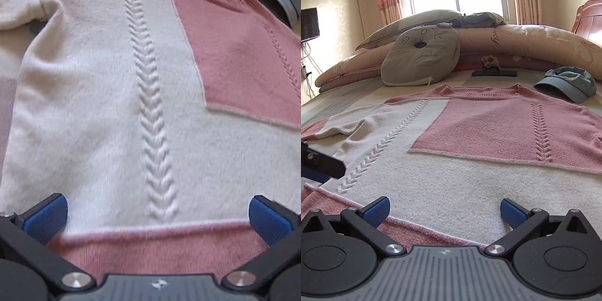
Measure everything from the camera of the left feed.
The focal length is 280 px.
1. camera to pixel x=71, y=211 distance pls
around 15.1 centimetres
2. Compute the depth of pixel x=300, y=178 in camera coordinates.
around 25.9 centimetres
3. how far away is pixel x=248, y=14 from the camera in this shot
around 37.5 centimetres
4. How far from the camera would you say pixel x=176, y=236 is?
around 16.9 centimetres
